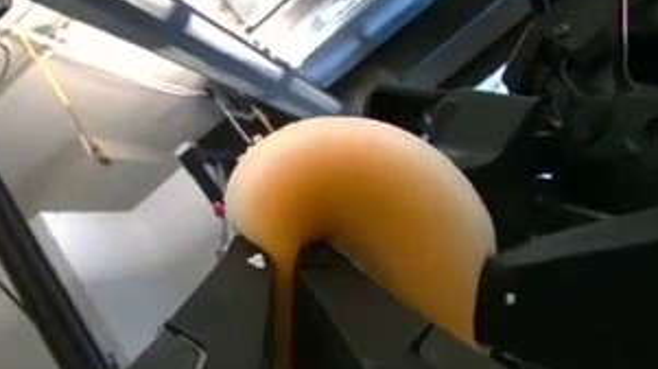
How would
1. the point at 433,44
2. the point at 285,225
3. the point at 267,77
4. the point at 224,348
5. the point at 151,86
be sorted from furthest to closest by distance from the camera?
1. the point at 433,44
2. the point at 151,86
3. the point at 267,77
4. the point at 285,225
5. the point at 224,348

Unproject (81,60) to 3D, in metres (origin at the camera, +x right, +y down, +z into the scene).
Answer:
(-1.280, -0.646, 3.532)

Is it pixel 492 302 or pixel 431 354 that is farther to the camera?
pixel 492 302

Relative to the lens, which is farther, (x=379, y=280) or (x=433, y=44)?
(x=433, y=44)

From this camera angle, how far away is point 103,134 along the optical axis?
4163 mm

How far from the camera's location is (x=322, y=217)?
103 millimetres

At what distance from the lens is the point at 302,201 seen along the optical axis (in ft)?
0.334

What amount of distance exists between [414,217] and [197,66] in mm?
2847

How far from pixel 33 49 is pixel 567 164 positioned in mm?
3444

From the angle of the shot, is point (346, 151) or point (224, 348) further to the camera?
point (346, 151)

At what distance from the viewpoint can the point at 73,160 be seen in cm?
416.8

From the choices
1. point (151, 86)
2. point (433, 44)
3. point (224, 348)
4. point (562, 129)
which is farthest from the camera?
point (433, 44)

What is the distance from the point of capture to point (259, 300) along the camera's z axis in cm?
8.3

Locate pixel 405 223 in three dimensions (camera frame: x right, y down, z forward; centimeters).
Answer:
(1.0, 0.5, 10.3)

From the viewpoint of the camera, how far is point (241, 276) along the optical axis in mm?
90

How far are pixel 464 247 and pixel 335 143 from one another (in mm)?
24

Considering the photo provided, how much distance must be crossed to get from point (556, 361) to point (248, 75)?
3227 mm

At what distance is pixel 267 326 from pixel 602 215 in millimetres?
120

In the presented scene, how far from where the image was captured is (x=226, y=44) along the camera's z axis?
2879 millimetres

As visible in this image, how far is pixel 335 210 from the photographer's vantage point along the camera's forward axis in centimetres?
10.3

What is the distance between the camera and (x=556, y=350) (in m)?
0.114

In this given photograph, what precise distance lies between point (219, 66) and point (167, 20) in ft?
1.933

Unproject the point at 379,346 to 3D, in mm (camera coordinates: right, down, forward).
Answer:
(5, 16, 74)
